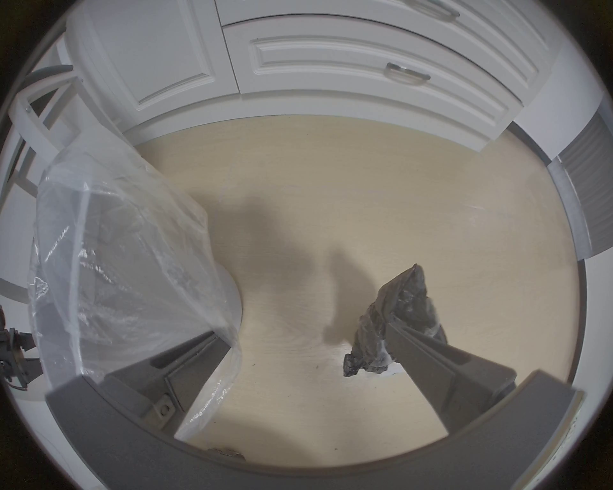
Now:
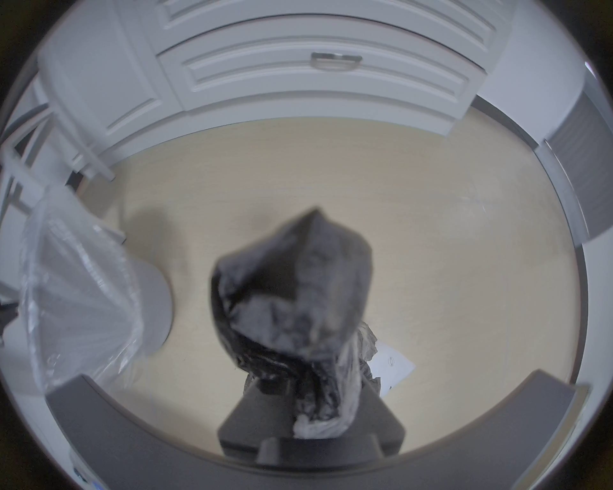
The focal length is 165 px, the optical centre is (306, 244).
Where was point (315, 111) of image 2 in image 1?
[373, 115]
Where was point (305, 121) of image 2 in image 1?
[363, 124]
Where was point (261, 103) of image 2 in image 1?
[323, 98]
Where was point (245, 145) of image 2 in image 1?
[307, 139]
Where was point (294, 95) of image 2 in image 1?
[358, 97]
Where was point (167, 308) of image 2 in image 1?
[230, 308]
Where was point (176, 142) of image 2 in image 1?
[220, 125]
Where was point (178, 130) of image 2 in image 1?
[223, 113]
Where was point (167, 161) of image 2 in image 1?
[212, 145]
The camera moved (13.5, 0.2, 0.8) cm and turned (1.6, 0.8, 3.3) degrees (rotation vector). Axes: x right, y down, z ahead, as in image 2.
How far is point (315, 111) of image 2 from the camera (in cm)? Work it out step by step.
Same point in image 1: (373, 115)
Lens distortion: too large to triangulate
Depth by eye ≈ 37.2 cm
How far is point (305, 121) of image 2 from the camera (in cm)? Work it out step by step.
Same point in image 1: (363, 124)
Lens distortion: too large to triangulate
Depth by eye ≈ 38.2 cm
